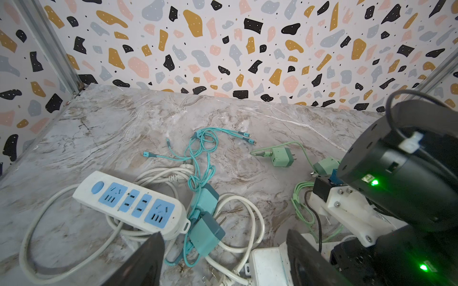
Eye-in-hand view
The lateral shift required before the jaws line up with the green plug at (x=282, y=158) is 134 mm right.
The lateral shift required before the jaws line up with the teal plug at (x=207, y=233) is 28 mm left.
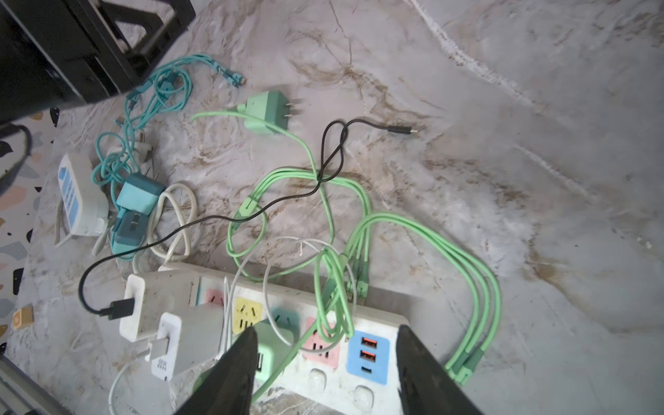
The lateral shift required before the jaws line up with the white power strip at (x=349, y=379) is 18 mm right.
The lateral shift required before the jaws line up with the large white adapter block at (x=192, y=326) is 125 mm left.
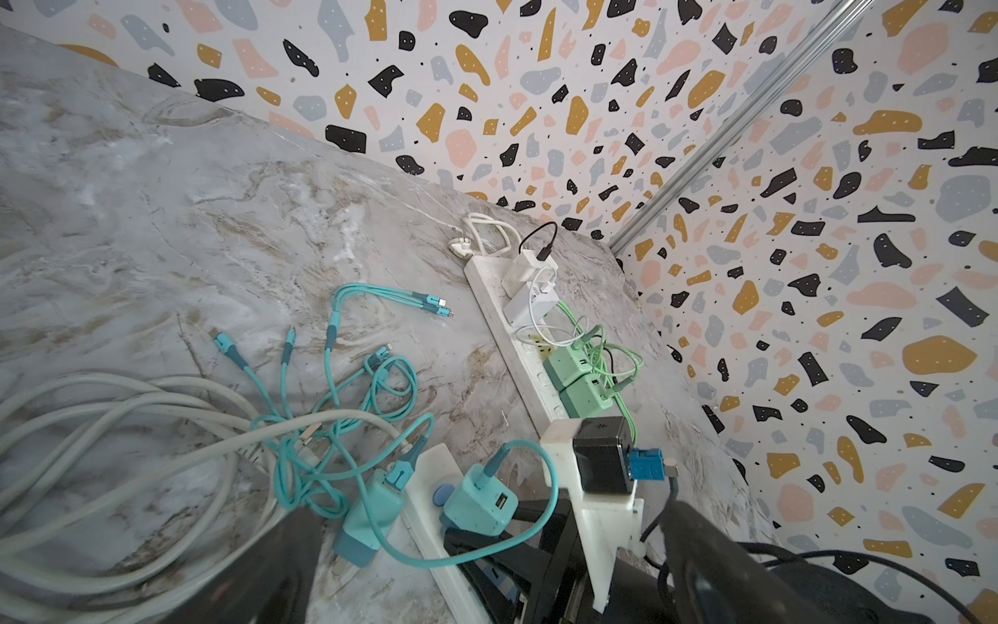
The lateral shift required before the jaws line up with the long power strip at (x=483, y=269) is 12 mm left.
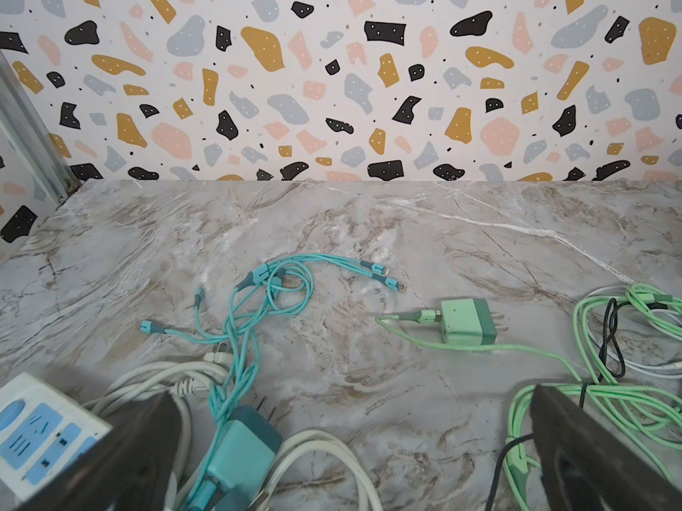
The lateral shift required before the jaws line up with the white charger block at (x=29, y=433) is 235 mm left.
